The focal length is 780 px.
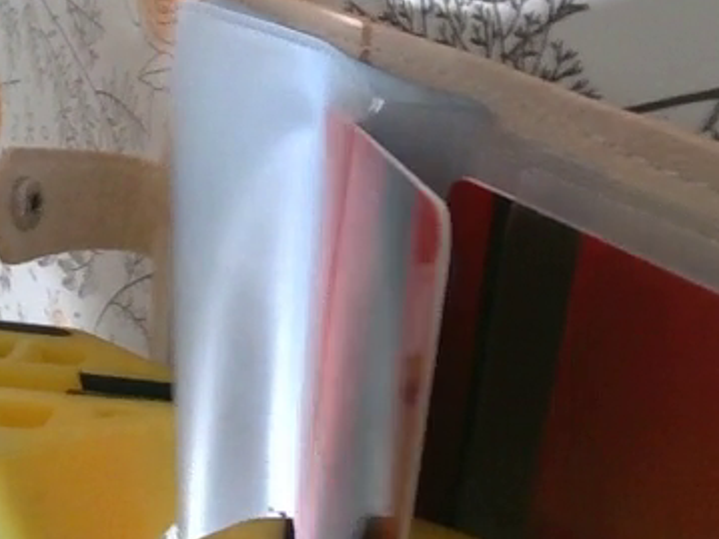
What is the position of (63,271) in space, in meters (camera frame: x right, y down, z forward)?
(-0.093, 0.001, 0.240)

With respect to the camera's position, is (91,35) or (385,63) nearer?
(385,63)

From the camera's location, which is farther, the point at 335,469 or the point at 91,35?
the point at 91,35

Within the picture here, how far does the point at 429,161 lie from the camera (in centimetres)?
8.9

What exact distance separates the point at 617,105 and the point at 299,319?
52mm

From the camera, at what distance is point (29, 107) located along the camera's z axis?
25.3 centimetres

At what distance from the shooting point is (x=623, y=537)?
0.253 ft

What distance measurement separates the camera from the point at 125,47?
17.9cm

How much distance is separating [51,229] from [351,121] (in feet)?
0.28

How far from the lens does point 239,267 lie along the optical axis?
121 millimetres

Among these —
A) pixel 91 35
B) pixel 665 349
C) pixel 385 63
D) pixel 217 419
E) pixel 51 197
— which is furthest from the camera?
pixel 91 35

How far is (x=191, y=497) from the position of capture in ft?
0.42

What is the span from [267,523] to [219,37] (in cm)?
7.5

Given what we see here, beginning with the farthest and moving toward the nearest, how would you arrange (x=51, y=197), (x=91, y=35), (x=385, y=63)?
(x=91, y=35) → (x=51, y=197) → (x=385, y=63)

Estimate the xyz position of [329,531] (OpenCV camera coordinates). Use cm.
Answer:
(-0.3, 2.8, 8.3)

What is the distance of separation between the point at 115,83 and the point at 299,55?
0.10 meters

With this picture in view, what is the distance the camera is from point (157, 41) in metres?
0.16

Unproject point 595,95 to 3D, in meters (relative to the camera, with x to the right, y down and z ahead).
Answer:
(0.024, -0.018, 0.080)

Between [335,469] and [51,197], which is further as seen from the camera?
[51,197]

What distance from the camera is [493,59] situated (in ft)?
0.29

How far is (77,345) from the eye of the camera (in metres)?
0.15

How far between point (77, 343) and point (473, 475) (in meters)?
0.09
